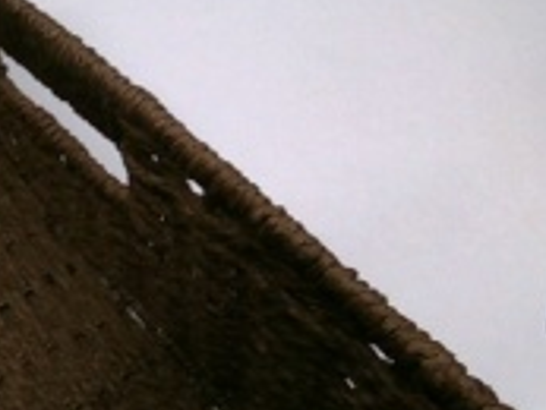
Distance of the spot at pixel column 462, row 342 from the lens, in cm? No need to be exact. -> ~27 centimeters
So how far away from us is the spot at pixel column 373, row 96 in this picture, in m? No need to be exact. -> ~0.35 meters
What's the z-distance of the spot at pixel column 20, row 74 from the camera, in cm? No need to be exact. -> ~33 centimeters
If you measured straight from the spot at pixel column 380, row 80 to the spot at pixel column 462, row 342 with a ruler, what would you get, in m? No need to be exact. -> ~0.14 meters
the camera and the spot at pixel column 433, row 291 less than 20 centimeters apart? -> no
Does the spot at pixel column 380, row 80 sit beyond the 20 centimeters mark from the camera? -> yes
